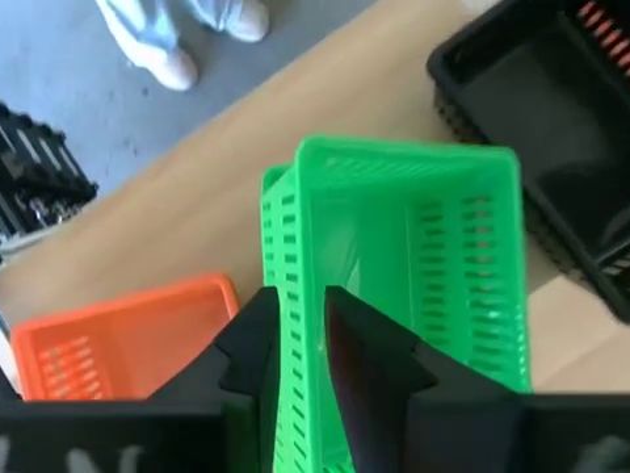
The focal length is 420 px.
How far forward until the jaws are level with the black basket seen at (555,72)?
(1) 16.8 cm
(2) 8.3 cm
1
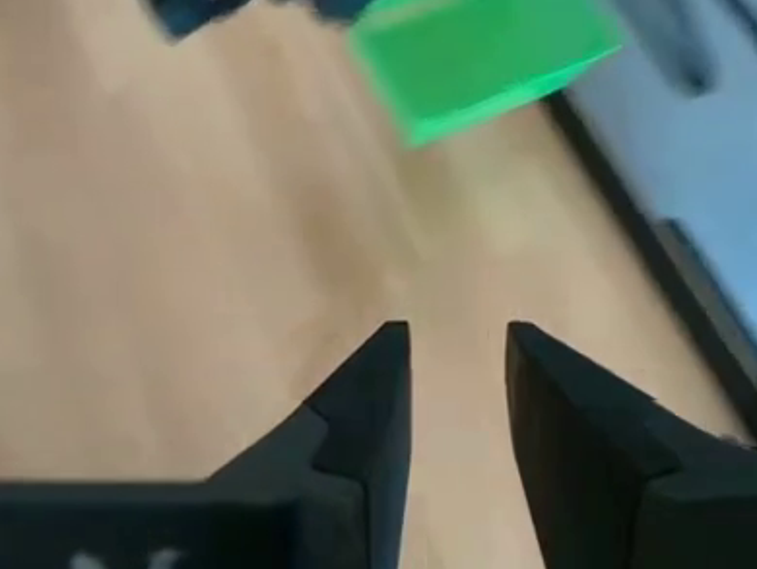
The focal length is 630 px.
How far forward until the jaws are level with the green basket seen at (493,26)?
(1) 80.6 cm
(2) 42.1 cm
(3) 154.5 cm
2
